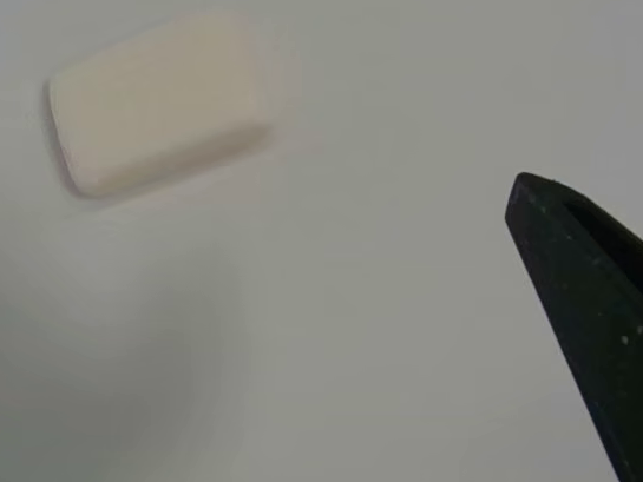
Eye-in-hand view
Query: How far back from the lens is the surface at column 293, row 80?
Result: 32.4 centimeters
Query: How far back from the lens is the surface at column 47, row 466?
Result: 29.3 centimeters
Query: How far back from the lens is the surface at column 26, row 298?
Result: 31.1 centimeters
